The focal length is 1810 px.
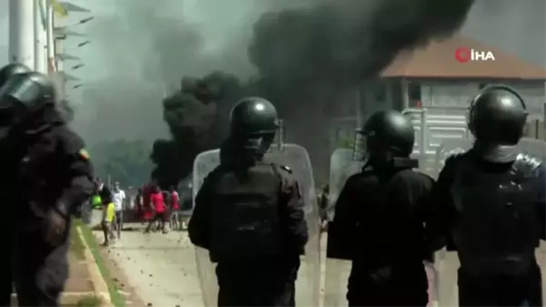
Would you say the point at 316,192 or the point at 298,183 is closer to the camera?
the point at 298,183

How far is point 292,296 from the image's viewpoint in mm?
8450

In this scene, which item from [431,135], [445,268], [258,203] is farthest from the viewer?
[431,135]

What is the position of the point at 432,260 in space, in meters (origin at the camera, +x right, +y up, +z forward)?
(0.74, -0.49, 8.35)

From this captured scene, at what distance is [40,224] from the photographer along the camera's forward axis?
8190mm

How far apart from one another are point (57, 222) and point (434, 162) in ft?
10.2

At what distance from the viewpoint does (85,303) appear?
43.8 feet

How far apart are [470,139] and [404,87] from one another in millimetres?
31809

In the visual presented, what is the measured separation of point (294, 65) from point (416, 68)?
6918mm

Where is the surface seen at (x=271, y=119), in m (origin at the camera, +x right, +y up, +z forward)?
(-0.01, 0.16, 8.48)

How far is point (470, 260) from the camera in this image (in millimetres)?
7834

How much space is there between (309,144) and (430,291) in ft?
123

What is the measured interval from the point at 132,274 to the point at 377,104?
74.9 ft

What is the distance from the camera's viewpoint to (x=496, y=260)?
7.70m

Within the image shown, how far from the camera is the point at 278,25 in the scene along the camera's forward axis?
46182 mm

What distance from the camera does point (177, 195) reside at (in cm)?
4076

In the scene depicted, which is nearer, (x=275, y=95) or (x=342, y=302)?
(x=342, y=302)

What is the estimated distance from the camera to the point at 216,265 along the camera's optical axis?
8987mm

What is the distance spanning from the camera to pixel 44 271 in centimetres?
824

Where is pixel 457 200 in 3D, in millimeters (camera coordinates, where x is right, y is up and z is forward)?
(800, -206, 7868)

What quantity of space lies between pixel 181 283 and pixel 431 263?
11805 millimetres

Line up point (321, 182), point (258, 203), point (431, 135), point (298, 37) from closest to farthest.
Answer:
1. point (258, 203)
2. point (321, 182)
3. point (431, 135)
4. point (298, 37)

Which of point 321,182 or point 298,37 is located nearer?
point 321,182
